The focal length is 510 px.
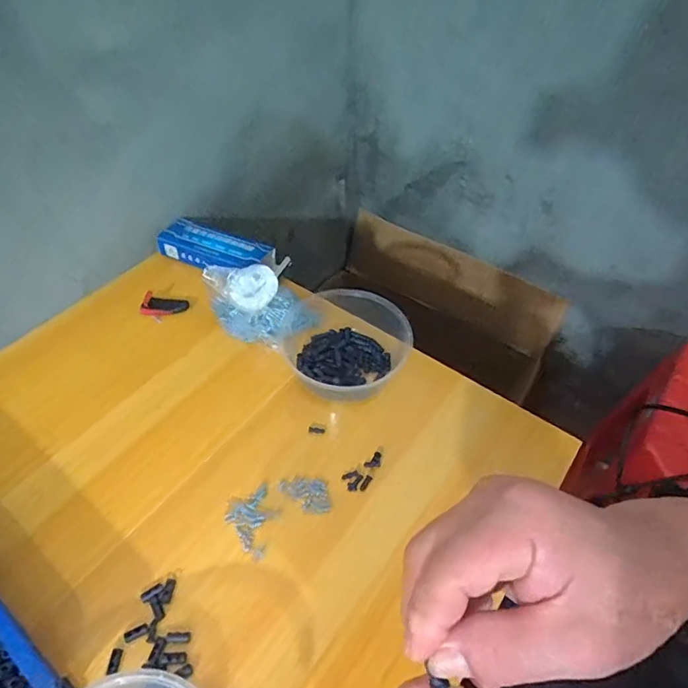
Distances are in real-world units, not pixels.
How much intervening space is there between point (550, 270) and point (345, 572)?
65.1 cm

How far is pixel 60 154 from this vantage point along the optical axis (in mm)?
555

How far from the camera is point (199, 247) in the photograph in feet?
2.225

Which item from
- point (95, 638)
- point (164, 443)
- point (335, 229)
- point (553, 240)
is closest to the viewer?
point (95, 638)

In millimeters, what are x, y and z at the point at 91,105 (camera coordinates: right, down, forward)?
(-275, -259, 560)

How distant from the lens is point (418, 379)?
580 millimetres

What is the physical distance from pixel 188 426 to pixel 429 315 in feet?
2.145

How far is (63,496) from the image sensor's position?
1.603 ft

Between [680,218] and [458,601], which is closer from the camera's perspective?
[458,601]

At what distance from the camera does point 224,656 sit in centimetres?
40.8

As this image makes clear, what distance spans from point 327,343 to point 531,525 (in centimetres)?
41.9

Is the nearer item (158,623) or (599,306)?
(158,623)

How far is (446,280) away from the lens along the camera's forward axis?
996mm

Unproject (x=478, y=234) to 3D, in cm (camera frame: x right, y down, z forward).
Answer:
(24.1, -19.6, 92.2)

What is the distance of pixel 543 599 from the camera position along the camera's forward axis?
0.201 m

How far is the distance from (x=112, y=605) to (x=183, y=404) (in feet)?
0.639

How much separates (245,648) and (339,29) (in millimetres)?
837

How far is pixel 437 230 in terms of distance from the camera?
974 mm

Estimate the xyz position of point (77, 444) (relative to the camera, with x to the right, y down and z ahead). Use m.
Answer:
(-0.272, 0.103, 0.525)

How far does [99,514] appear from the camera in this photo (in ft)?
1.574

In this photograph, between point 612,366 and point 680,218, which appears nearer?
point 680,218

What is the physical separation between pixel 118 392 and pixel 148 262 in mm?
191

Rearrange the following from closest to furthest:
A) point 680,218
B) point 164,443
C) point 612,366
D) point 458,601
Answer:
1. point 458,601
2. point 164,443
3. point 680,218
4. point 612,366
